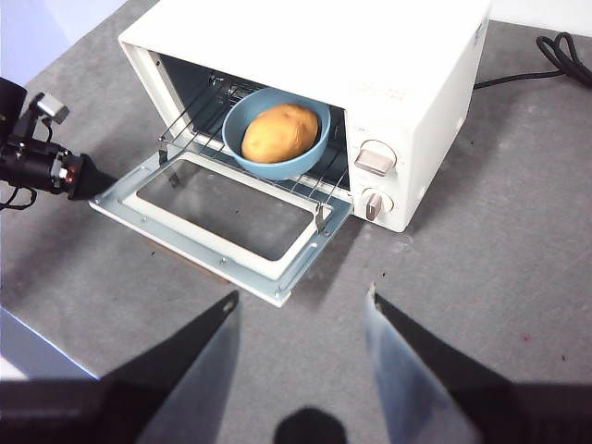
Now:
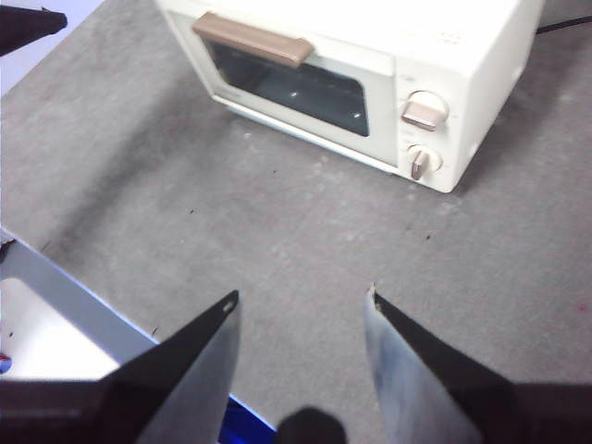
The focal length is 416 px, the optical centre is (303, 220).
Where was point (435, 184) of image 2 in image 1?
[388, 224]
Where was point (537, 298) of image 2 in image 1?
[486, 330]
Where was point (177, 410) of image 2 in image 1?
on the gripper
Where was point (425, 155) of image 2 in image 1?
[378, 198]
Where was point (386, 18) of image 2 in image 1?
[338, 76]
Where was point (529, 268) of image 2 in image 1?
[477, 302]
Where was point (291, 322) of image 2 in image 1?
[253, 362]
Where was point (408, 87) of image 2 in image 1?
[360, 136]
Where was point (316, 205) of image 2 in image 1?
[278, 245]
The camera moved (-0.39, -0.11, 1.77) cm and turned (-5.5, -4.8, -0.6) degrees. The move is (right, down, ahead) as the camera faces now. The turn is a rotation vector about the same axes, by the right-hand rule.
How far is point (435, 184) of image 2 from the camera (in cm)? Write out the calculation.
In image 1: (388, 224)
Lens distortion: small
With the camera's turn undone = (388, 224) rotated by (5.5, 4.8, 0.6) degrees = (426, 185)
Parallax in x = 426 - 435 = -9 px, too small to triangulate
Depth ~ 45.9 cm
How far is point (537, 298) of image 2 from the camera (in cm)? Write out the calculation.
In image 1: (486, 330)
Lens distortion: small
With the camera's turn undone = (486, 330) rotated by (5.5, 4.8, 0.6) degrees = (524, 294)
Parallax in x = 524 - 537 = -13 px
Pixels from centre = 524 - 303 = 221 px
Depth = (focal length * move right - pixels from centre * move ahead) / parallax = (416 * (-0.39) - 221 * 1.77) / (-13) = (-162.24 - 391.17) / (-13) = -553.41 / (-13) = 42.6 cm
